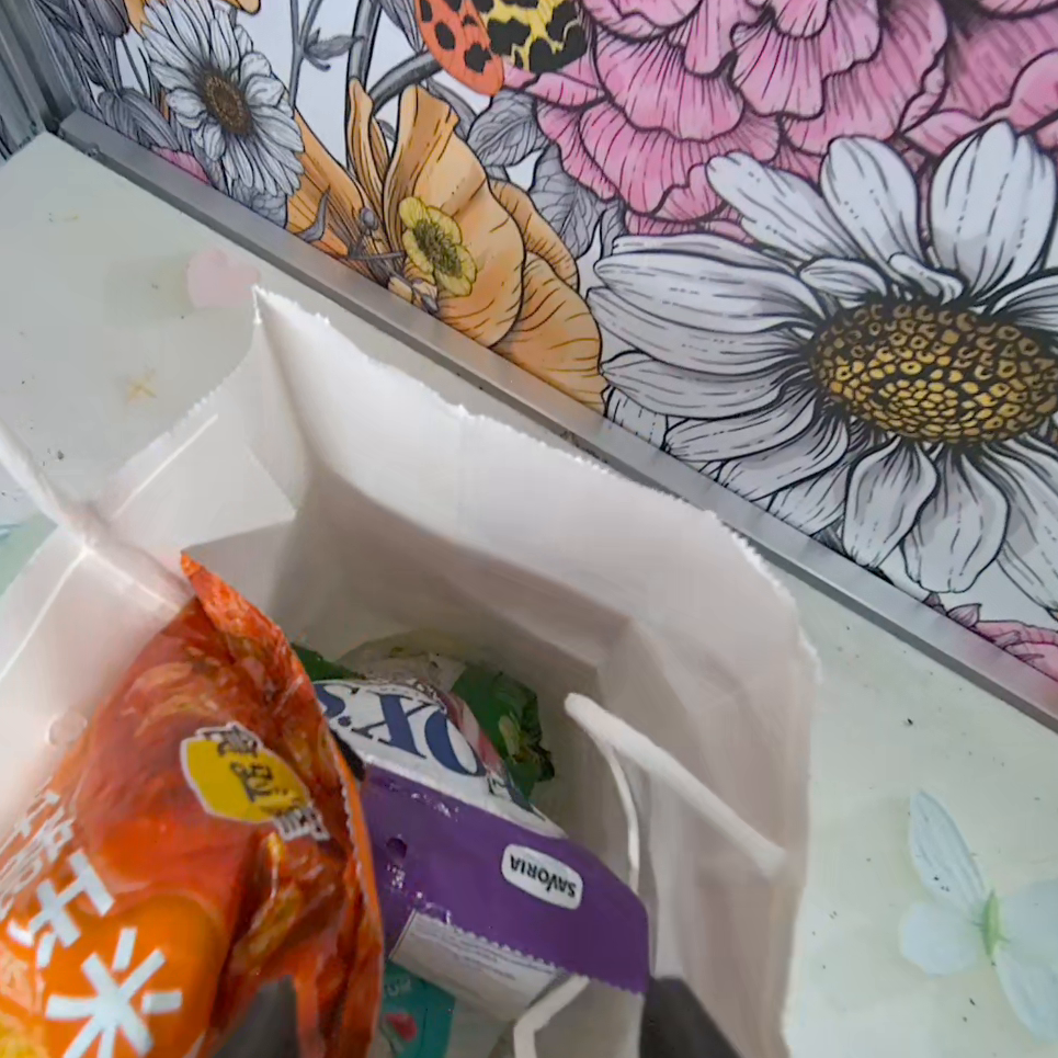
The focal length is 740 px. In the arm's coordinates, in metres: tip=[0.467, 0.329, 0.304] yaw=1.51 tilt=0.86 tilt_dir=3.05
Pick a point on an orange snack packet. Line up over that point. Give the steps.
Orange snack packet: at (141, 906)
Going straight down, the gripper lands at: (442, 976)
Gap right in the picture ~ -0.048 m
Gap up in the picture ~ 0.014 m
Picture right, in the arm's axes = (cos(yaw), sin(yaw)) = (cos(1.51), sin(1.51)) = (0.061, 0.998)
Picture up, in the arm's axes = (-sin(yaw), cos(yaw)) = (-0.998, 0.061)
Move = gap right * picture right + gap up * picture up = -0.048 * (0.061, 0.998) + 0.014 * (-0.998, 0.061) = (-0.017, -0.047) m
Goal = tip + move = (0.467, 0.329) + (-0.017, -0.047) = (0.450, 0.282) m
Length of the move = sqrt((-0.017)**2 + (-0.047)**2) = 0.050 m
Already lined up (within 0.02 m)? 0.050 >= 0.02, so no
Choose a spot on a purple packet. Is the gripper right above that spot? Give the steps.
Purple packet: at (496, 873)
Going straight down, the gripper lands at: (442, 976)
Gap right in the picture ~ 0.014 m
Gap up in the picture ~ 0.023 m
Picture right, in the arm's axes = (cos(yaw), sin(yaw)) = (cos(1.51), sin(1.51)) = (0.061, 0.998)
Picture up, in the arm's axes = (-sin(yaw), cos(yaw)) = (-0.998, 0.061)
Move = gap right * picture right + gap up * picture up = 0.014 * (0.061, 0.998) + 0.023 * (-0.998, 0.061) = (-0.022, 0.015) m
Goal = tip + move = (0.467, 0.329) + (-0.022, 0.015) = (0.445, 0.344) m
Length of the move = sqrt((-0.022)**2 + 0.015**2) = 0.027 m
Lined up (within 0.02 m)? 0.027 >= 0.02, so no
